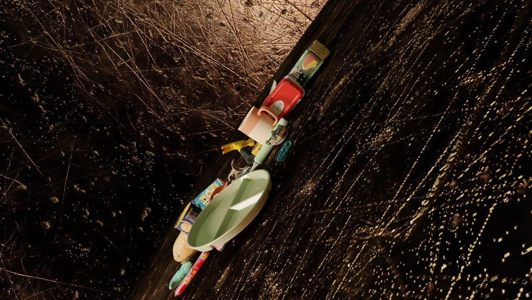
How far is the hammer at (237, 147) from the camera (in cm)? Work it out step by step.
Edge pixels: (222, 146), (253, 145)
Actual span parallel to the image plane ≈ 11.1 cm
Span in the image = sqrt((253 - 222)^2 + (146 - 145)^2) = 31 px
Focal length ≈ 380 px
Depth = focal length * actual span / span in the image = 380 * 11.1 / 31 = 136.1 cm
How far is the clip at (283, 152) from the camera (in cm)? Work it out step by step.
Edge pixels: (289, 140), (276, 162)
Actual span parallel to the image plane ≈ 5.7 cm
Span in the image = sqrt((289 - 276)^2 + (162 - 140)^2) = 26 px
Depth = focal length * actual span / span in the image = 380 * 5.7 / 26 = 83.3 cm
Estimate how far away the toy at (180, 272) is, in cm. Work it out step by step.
Edge pixels: (191, 259), (169, 289)
Actual span parallel to the image plane ≈ 10.5 cm
Span in the image = sqrt((191 - 169)^2 + (289 - 259)^2) = 37 px
Depth = focal length * actual span / span in the image = 380 * 10.5 / 37 = 107.8 cm
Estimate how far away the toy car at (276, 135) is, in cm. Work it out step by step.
Edge pixels: (284, 125), (271, 145)
Actual span parallel to the image plane ≈ 6.2 cm
Span in the image = sqrt((284 - 271)^2 + (145 - 125)^2) = 24 px
Depth = focal length * actual span / span in the image = 380 * 6.2 / 24 = 98.2 cm
